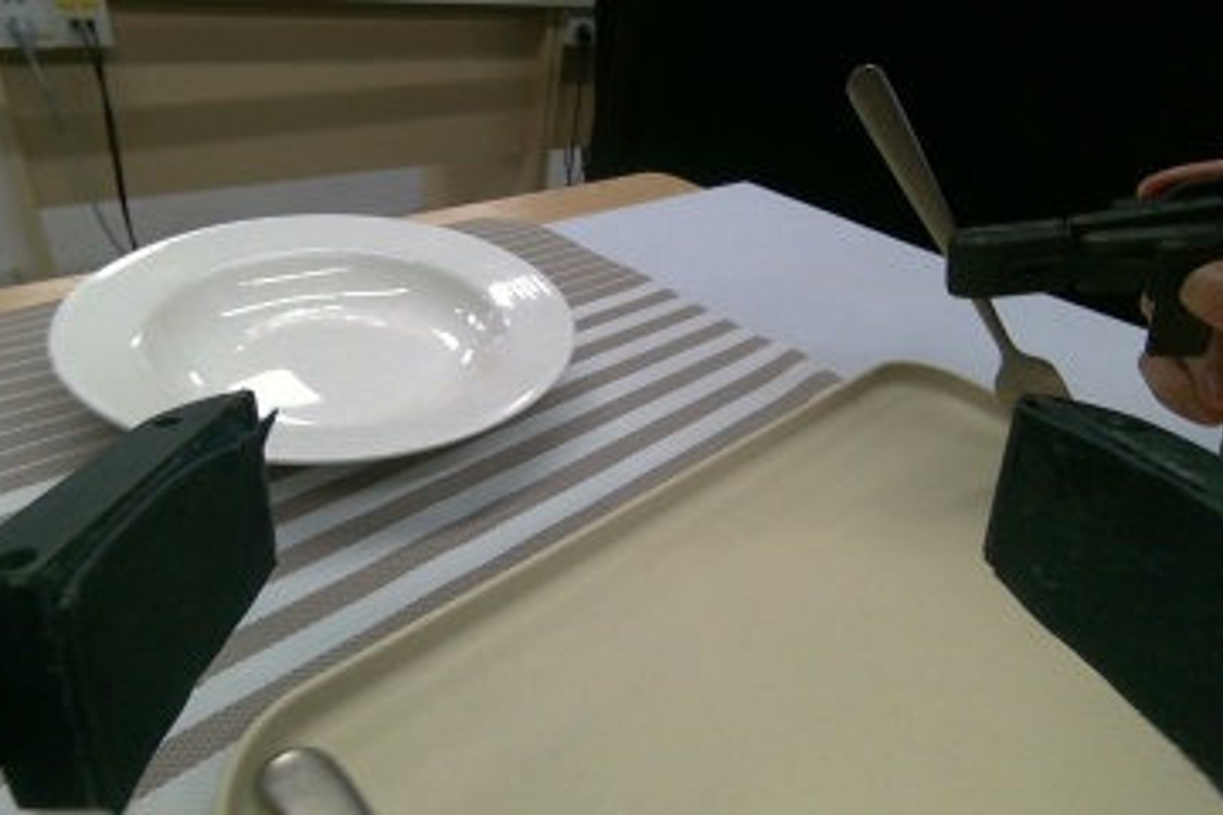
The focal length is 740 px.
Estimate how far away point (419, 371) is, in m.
0.340
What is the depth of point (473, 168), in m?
2.089
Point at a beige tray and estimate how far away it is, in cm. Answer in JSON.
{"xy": [762, 653], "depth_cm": 23.3}
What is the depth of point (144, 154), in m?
1.325
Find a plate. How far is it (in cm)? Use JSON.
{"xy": [392, 331], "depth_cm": 36.6}
